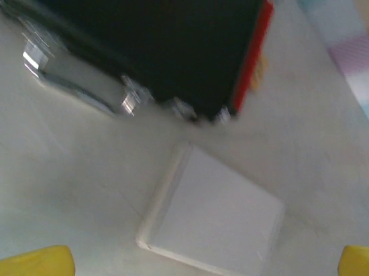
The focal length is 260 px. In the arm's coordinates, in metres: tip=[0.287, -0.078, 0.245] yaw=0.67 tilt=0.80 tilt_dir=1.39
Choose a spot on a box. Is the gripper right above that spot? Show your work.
Box: pixel (215, 223)
Spot straight below the gripper: (72, 203)
Offset right in the image ≈ 0.168 m
Offset up in the image ≈ -0.037 m
Image right, in the arm's axes = (cos(yaw), sin(yaw)) = (cos(0.67), sin(0.67)) = (0.784, 0.621)
Image up, in the arm's axes = (-sin(yaw), cos(yaw)) = (-0.621, 0.784)
Move = offset right × image right + offset up × image up = 0.168 × (0.784, 0.621) + (-0.037) × (-0.621, 0.784) = (0.155, 0.075) m
New position = tip + move = (0.287, -0.078) + (0.155, 0.075) = (0.442, -0.003) m
Distance to move = √(0.155² + 0.075²) = 0.172 m
Lined up (within 0.02 m)? 0.172 ≥ 0.02, so no
